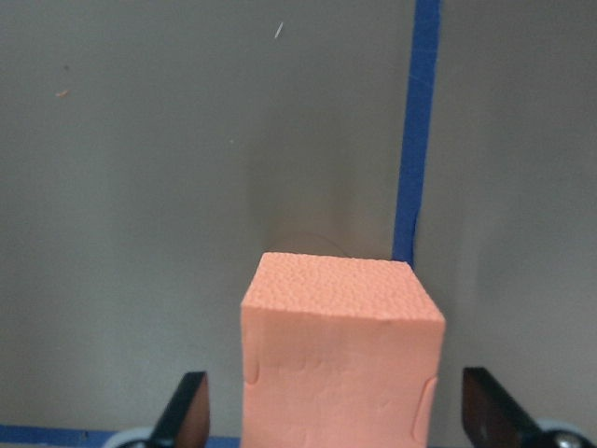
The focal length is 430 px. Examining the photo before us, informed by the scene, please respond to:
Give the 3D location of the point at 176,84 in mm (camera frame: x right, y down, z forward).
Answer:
(-48, -55, 170)

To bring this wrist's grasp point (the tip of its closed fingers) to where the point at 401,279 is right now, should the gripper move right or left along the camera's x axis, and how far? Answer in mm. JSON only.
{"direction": "right", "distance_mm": 25}

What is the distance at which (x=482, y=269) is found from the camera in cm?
18.0

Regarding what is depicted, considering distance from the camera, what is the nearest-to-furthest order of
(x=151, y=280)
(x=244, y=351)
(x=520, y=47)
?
(x=244, y=351), (x=520, y=47), (x=151, y=280)

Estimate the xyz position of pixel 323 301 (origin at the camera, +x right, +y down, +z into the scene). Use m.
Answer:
(0.007, 0.023, 0.131)

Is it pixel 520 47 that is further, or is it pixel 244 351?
pixel 520 47

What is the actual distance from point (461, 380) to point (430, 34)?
145 millimetres

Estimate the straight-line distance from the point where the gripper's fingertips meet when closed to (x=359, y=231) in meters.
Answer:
0.06

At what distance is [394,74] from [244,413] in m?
0.13

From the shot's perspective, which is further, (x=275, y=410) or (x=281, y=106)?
(x=281, y=106)

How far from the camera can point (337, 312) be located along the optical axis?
0.12 meters

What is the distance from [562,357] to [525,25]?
5.42 inches

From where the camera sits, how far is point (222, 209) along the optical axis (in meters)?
0.18

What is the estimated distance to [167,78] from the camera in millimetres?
169

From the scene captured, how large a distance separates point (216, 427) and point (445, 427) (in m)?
0.10

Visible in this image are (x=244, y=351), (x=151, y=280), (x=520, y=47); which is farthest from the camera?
(x=151, y=280)

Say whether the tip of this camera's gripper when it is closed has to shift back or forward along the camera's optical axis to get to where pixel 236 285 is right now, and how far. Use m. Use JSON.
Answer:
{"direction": "forward", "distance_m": 0.025}

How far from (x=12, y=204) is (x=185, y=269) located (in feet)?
0.25

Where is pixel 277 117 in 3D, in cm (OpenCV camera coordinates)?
(-0.9, -4.3, 17.1)

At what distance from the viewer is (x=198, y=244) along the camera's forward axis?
0.598 feet

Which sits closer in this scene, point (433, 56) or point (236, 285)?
point (433, 56)

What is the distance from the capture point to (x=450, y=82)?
0.17 metres

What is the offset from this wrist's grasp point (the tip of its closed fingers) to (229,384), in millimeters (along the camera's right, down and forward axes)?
(-44, 13, 34)

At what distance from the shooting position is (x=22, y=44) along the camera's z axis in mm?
168

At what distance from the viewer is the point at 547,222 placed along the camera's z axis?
0.576 feet

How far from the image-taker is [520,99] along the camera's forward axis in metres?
0.17

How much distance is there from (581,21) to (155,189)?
17.6 cm
